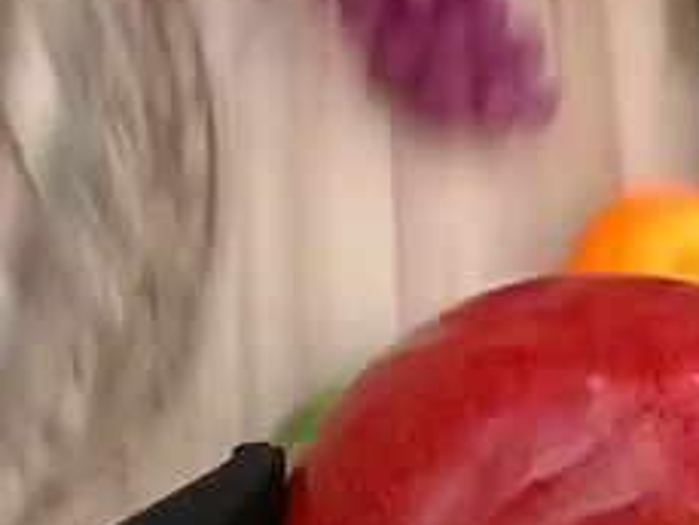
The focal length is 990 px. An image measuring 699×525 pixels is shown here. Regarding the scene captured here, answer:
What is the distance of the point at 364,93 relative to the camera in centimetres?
38.9

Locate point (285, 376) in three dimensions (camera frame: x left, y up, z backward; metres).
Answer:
(0.021, -0.042, -0.365)

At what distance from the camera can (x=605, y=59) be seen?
0.401 m

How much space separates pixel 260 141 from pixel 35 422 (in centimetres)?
12.7

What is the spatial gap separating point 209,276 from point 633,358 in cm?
29.5

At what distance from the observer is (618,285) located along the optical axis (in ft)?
0.308

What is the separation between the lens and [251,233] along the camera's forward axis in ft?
1.228

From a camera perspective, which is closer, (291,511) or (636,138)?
(291,511)

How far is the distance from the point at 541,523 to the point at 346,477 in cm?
1.9

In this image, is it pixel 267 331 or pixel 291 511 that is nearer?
pixel 291 511

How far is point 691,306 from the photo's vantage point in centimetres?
9.0

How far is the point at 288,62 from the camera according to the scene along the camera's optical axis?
389 millimetres

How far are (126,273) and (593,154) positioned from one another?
0.183 meters

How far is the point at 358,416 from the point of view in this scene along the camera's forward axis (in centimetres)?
9.2

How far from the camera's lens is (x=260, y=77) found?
1.268ft

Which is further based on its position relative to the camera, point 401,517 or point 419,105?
point 419,105

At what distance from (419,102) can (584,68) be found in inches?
3.15

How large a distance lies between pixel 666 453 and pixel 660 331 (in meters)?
0.012

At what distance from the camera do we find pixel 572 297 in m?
0.092

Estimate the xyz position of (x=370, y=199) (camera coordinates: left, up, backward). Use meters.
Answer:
(-0.010, 0.023, -0.381)

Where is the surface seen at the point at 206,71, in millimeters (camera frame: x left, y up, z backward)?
(51, 70, -384)
